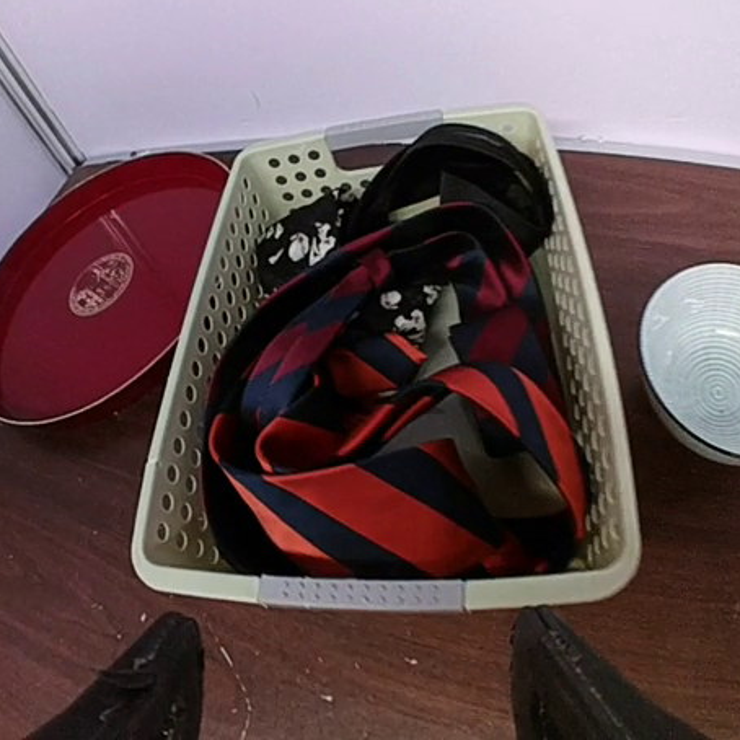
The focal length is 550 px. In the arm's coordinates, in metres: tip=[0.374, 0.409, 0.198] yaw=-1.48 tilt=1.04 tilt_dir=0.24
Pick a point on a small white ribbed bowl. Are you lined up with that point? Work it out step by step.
Small white ribbed bowl: at (735, 349)
Spot straight below the gripper: (451, 665)
Gap right in the image ≈ 0.179 m
Gap up in the image ≈ 0.132 m
Image right, in the arm's axes = (cos(yaw), sin(yaw)) = (cos(-1.48), sin(-1.48)) = (0.091, -0.996)
Image up, in the arm's axes = (-sin(yaw), cos(yaw)) = (0.996, 0.091)
Move = gap right · image right + gap up · image up = 0.179 · (0.091, -0.996) + 0.132 · (0.996, 0.091) = (0.148, -0.166) m
Target = tip + move = (0.374, 0.409) + (0.148, -0.166) = (0.522, 0.243) m
Distance to move = √(0.148² + (-0.166)²) = 0.222 m
Lined up (within 0.02 m)? 0.222 ≥ 0.02, so no
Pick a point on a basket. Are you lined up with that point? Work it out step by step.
Basket: at (279, 176)
Spot straight below the gripper: (451, 665)
Gap right in the image ≈ -0.080 m
Gap up in the image ≈ 0.315 m
Image right, in the arm's axes = (cos(yaw), sin(yaw)) = (cos(-1.48), sin(-1.48)) = (0.091, -0.996)
Image up, in the arm's axes = (-sin(yaw), cos(yaw)) = (0.996, 0.091)
Move = gap right · image right + gap up · image up = -0.080 · (0.091, -0.996) + 0.315 · (0.996, 0.091) = (0.306, 0.108) m
Target = tip + move = (0.374, 0.409) + (0.306, 0.108) = (0.680, 0.517) m
Distance to move = √(0.306² + 0.108²) = 0.324 m
Lined up (within 0.02 m)? 0.324 ≥ 0.02, so no
